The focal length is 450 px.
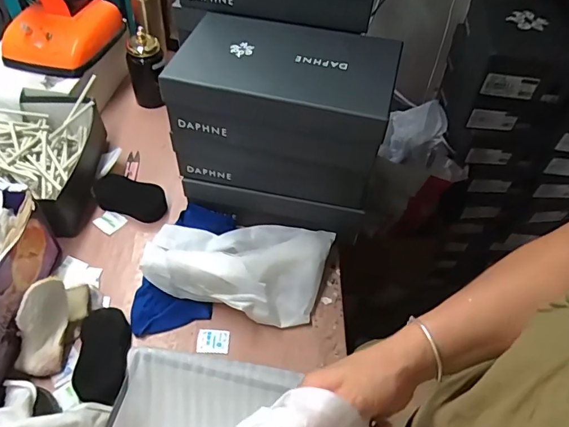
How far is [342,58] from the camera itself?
60.3 cm

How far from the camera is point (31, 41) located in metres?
0.832

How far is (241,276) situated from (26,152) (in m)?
0.481

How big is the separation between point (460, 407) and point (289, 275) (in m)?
0.366

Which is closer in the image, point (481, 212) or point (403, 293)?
point (481, 212)

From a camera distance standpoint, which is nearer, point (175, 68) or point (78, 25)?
point (175, 68)

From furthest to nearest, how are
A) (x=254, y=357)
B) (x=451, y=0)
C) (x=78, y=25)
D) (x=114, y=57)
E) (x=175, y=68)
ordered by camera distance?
(x=451, y=0) > (x=114, y=57) > (x=78, y=25) > (x=254, y=357) > (x=175, y=68)

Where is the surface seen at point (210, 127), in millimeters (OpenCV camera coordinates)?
(-103, -120, 623)

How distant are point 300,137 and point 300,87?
0.065 metres

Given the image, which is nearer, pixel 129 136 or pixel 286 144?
pixel 286 144

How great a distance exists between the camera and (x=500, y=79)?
3.041 feet

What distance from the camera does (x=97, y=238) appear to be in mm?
752

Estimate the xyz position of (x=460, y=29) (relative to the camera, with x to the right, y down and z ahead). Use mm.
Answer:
(431, -452, 1124)

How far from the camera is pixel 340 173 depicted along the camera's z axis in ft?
2.109

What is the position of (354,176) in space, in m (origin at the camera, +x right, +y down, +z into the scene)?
(0.099, -0.053, 0.644)

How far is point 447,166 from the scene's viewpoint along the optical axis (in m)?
1.050

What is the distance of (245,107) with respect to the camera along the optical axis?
57.8 cm

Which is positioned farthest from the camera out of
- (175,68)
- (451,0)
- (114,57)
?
(451,0)

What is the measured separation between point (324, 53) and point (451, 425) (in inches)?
18.14

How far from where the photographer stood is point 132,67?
910mm

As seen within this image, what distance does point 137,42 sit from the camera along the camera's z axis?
2.903ft

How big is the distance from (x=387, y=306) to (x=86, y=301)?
3.402ft

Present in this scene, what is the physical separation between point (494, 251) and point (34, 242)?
1248 millimetres
